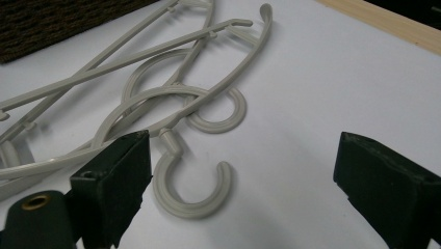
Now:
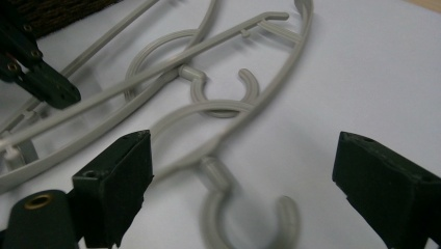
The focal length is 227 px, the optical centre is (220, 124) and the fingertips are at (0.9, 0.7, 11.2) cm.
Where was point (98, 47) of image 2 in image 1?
[98, 61]
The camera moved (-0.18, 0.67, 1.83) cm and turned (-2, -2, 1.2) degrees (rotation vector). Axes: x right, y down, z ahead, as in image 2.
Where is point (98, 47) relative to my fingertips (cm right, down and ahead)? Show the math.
In image 1: (98, 61)
Lens distortion: small, but the point shifts too little to triangulate reliably
Estimated depth ≈ 25.1 cm
Right of the camera ≈ -13.6 cm
Down from the camera ≈ -8.7 cm
Offset = (right, down, depth) - fingertips = (-13.6, -8.7, 25.1) - (0.9, 0.7, 11.2) = (-14.5, -9.4, 13.9) cm
Would the fingertips close on that exact spot? no
